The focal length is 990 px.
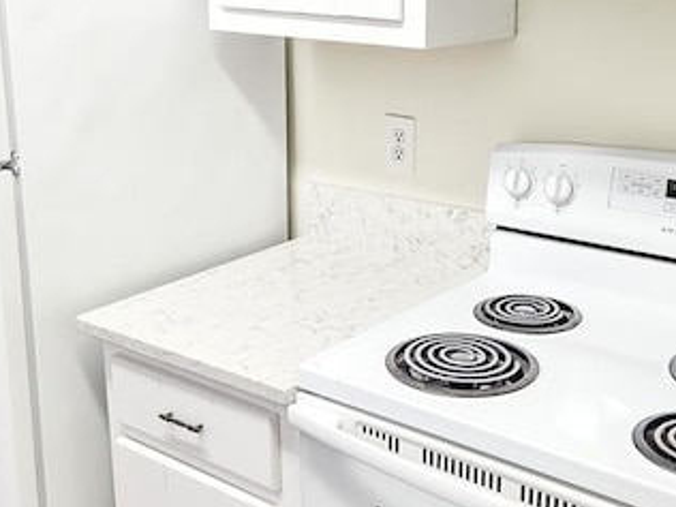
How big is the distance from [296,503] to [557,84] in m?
0.88

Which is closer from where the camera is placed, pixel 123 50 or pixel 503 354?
pixel 503 354

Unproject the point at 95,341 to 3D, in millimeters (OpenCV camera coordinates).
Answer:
(-467, 167, 1934)

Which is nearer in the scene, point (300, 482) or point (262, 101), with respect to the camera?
point (300, 482)

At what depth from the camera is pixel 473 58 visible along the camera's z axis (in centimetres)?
191

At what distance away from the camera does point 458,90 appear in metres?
1.95

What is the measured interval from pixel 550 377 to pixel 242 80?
1.01 metres

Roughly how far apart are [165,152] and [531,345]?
86 centimetres

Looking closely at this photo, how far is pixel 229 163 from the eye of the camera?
213 centimetres

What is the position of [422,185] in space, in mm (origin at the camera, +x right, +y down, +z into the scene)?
(178, -144, 2061)

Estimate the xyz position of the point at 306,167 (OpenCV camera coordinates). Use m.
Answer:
(-0.07, -0.20, 2.26)

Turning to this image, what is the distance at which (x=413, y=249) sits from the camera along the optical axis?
2.08 m

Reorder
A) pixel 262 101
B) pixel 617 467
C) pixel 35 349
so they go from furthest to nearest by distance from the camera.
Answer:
1. pixel 262 101
2. pixel 35 349
3. pixel 617 467

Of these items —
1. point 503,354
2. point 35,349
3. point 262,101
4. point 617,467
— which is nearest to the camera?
point 617,467

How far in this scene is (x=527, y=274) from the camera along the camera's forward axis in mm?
1825

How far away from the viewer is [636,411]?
4.38 feet

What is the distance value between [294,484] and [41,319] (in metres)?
0.58

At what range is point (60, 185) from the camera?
1811mm

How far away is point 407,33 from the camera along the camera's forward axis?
64.2 inches

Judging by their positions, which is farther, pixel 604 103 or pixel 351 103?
pixel 351 103

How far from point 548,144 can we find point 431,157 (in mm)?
306

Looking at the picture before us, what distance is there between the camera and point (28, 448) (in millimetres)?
1875

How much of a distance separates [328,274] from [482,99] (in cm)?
47
